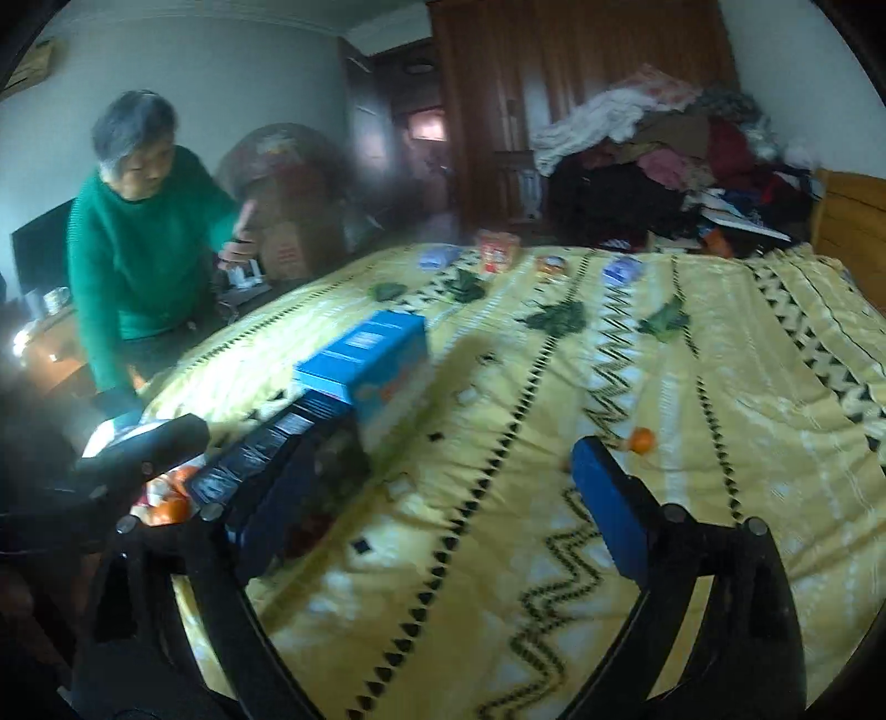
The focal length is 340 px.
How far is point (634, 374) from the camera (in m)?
0.53
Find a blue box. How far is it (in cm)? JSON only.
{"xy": [374, 361], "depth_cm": 37.8}
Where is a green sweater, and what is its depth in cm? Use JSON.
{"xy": [152, 298], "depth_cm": 60.4}
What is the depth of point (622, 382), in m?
0.52
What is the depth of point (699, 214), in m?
1.05
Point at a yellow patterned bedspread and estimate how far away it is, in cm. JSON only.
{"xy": [487, 598], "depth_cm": 25.4}
